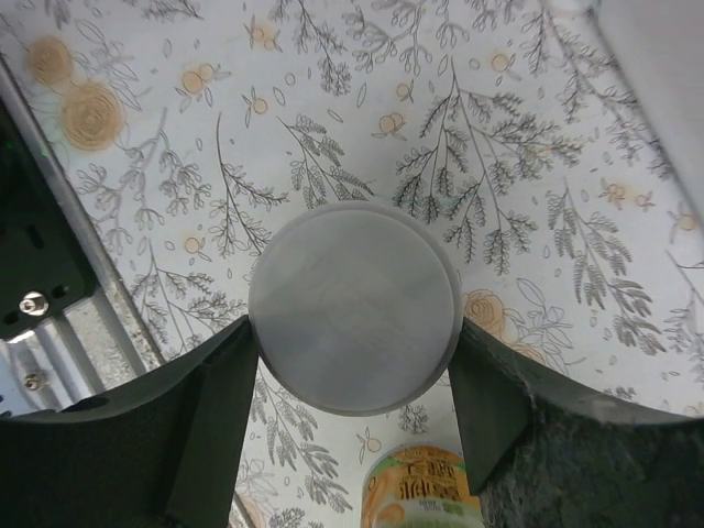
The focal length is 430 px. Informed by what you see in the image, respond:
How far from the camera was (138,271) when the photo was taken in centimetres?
25.7

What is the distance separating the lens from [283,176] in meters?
0.248

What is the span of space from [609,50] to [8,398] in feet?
1.345

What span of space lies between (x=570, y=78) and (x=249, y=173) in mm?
186

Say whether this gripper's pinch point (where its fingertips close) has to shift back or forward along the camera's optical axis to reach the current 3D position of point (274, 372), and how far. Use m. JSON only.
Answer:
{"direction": "back", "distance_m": 0.020}

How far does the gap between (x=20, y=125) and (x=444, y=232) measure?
26.0 centimetres

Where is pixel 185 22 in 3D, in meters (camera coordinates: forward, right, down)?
(0.245, -0.098, -0.142)

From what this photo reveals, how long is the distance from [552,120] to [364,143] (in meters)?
0.104

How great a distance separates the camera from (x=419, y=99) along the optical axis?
0.239 metres

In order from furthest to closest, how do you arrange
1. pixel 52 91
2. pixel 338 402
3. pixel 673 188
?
pixel 52 91 > pixel 673 188 > pixel 338 402

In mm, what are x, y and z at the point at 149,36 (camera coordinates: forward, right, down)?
(247, -120, -135)

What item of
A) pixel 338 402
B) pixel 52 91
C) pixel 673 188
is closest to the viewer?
pixel 338 402

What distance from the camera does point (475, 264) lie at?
0.244 metres

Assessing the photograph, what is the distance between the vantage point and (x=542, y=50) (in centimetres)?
23.3

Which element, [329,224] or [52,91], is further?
[52,91]

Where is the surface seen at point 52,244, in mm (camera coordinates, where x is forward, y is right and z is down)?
(248, -177, -14)

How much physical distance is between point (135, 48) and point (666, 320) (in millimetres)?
341

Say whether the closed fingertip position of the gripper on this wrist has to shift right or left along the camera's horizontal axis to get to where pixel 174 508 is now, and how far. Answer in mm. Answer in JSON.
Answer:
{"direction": "left", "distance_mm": 32}

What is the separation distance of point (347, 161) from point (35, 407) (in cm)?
24.7

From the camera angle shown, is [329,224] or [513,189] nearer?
[329,224]

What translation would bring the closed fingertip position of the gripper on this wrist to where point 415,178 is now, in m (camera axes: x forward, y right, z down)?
(0.093, 0.034, -0.069)

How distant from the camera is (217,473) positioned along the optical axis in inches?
3.92

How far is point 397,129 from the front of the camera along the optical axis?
0.241 m

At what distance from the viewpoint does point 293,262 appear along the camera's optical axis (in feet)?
0.427

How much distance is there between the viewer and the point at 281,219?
0.818ft

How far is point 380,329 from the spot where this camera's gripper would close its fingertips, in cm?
2.4
